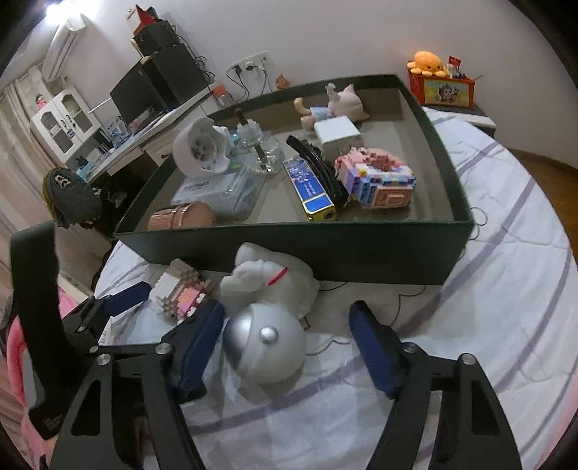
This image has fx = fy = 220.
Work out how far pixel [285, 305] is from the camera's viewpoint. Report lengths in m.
About 0.104 metres.

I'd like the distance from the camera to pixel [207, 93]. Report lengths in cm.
About 101.1 centimetres.

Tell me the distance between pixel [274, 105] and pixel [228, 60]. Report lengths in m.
About 1.198 metres.

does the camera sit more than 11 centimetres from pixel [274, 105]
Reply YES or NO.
YES.

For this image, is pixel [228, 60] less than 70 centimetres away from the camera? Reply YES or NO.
NO.

